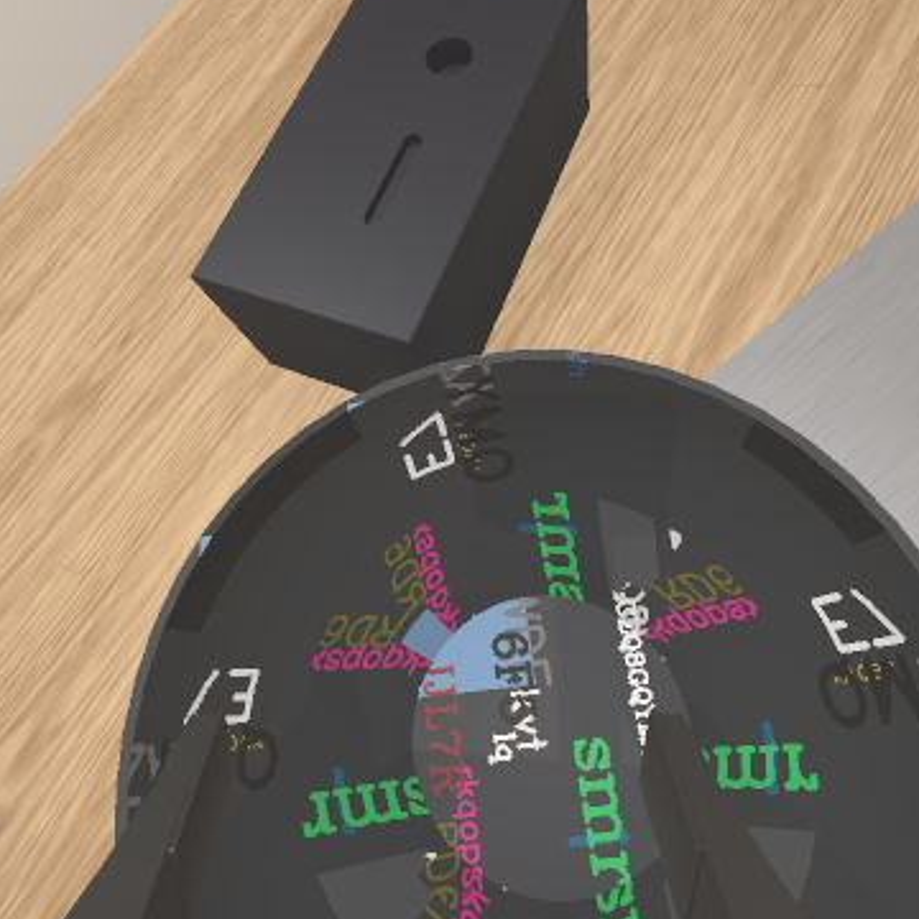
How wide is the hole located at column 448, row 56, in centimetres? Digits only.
1.5

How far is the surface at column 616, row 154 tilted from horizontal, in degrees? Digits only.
0

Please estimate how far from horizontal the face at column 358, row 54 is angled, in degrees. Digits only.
0

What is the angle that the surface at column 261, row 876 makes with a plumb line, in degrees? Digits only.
28

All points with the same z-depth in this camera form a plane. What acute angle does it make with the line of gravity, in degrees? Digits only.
69

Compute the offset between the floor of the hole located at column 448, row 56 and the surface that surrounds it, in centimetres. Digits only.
1.0

